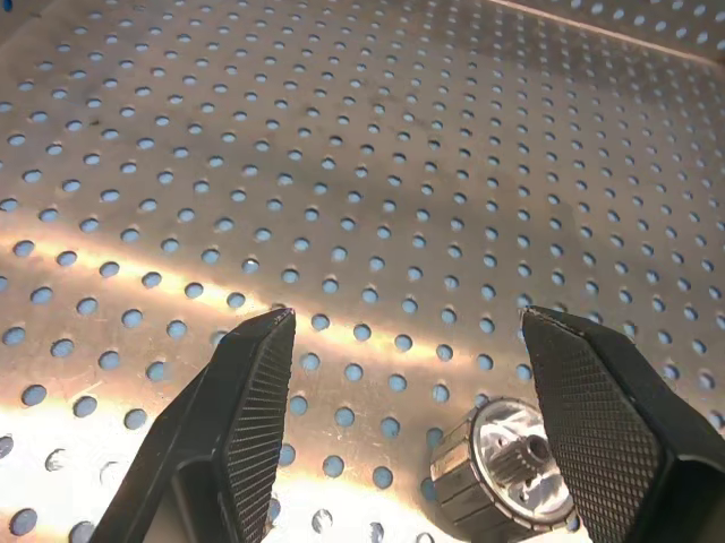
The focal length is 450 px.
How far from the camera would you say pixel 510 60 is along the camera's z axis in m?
0.30

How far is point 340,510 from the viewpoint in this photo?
5.48 inches

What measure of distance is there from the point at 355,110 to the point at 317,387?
0.513 ft

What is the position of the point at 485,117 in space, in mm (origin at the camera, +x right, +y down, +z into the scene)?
(76, -91, 264)

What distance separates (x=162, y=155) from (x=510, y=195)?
0.17 meters

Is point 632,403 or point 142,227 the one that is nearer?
point 632,403

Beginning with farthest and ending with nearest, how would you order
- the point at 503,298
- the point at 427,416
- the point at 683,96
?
the point at 683,96
the point at 503,298
the point at 427,416

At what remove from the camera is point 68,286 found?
163mm

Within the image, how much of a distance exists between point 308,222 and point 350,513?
11.6cm

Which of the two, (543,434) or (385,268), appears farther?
(385,268)

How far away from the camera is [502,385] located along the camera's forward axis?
6.82 inches

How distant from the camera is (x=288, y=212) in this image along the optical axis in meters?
0.20

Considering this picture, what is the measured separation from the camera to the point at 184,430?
0.203 ft

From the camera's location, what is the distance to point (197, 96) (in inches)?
8.93

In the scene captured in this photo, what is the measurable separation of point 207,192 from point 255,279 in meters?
0.05

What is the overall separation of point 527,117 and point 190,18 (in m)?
0.21

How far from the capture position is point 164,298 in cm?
16.8

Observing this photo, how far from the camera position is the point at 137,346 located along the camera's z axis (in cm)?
15.7

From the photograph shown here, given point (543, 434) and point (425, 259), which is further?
point (425, 259)

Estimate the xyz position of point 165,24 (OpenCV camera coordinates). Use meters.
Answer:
(-0.109, -0.142, 0.254)

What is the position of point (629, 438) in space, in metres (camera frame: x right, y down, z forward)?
(0.040, 0.024, 0.064)

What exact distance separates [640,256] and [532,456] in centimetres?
16.2

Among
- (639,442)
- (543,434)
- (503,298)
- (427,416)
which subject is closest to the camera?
(639,442)
